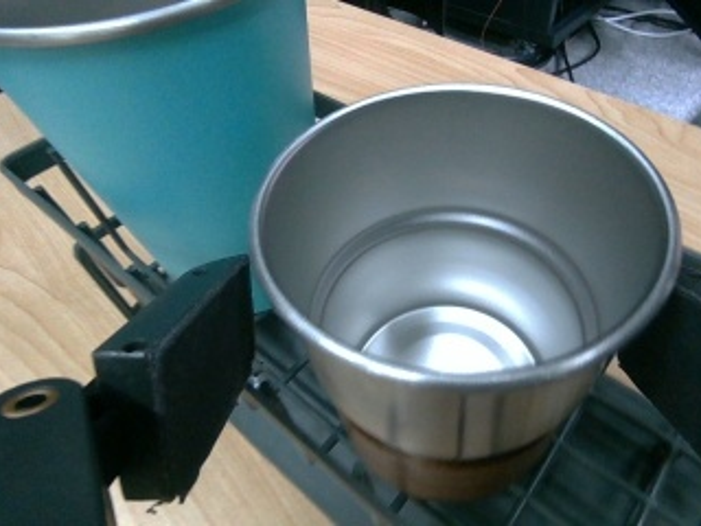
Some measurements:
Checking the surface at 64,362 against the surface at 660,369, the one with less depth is the surface at 660,369.
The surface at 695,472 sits 13.7 centimetres from the camera.
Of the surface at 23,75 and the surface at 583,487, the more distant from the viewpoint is the surface at 583,487.
